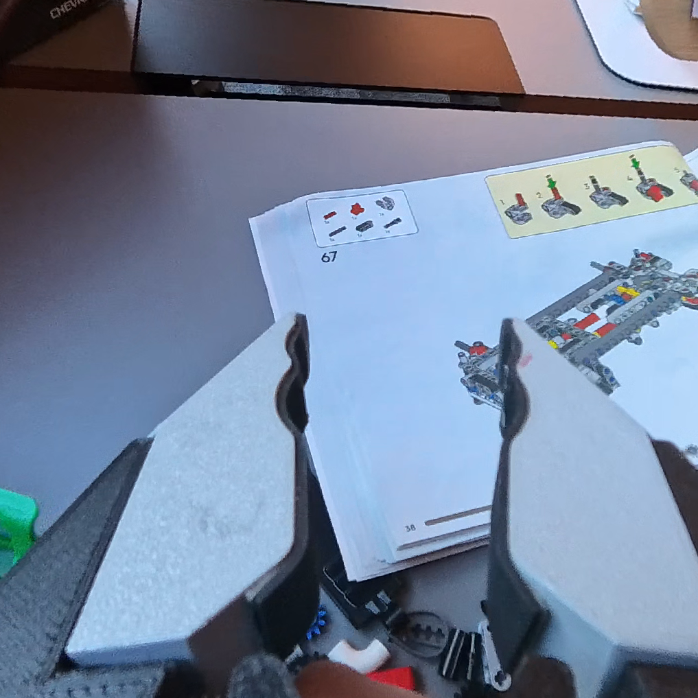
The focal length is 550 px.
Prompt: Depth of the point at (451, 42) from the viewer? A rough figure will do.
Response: 16 inches.

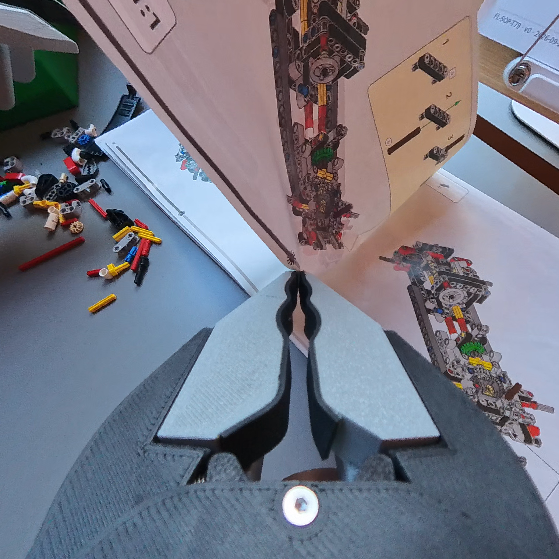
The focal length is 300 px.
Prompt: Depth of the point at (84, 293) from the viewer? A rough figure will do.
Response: 11 inches.

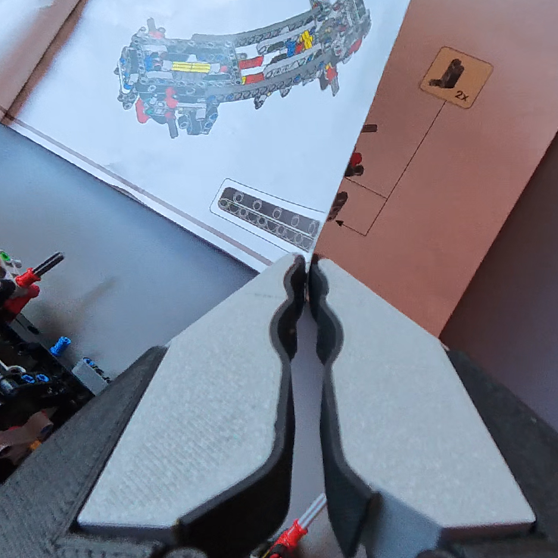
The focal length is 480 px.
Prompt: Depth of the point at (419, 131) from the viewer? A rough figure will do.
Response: 9 inches.

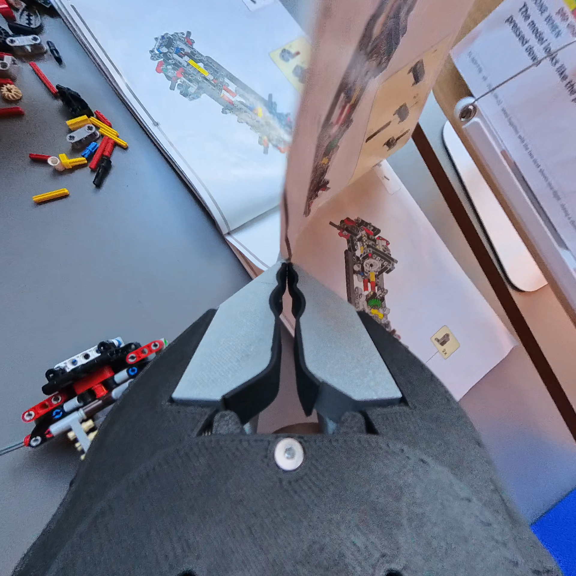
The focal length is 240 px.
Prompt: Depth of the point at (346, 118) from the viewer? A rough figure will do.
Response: 5 inches.

